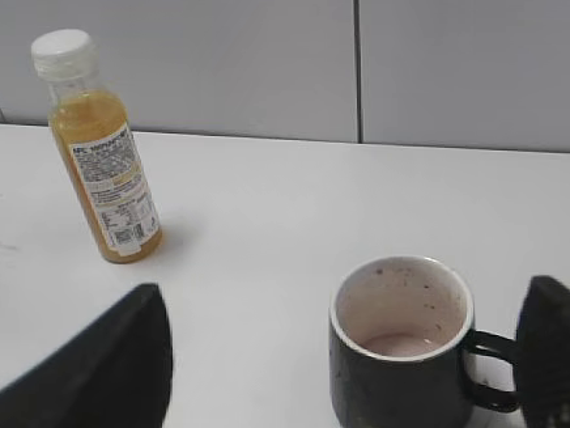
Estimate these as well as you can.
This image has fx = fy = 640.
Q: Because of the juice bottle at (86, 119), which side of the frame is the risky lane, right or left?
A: left
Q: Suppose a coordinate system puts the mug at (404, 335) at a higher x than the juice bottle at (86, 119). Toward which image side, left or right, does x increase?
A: right
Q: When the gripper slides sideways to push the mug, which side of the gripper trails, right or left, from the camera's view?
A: left
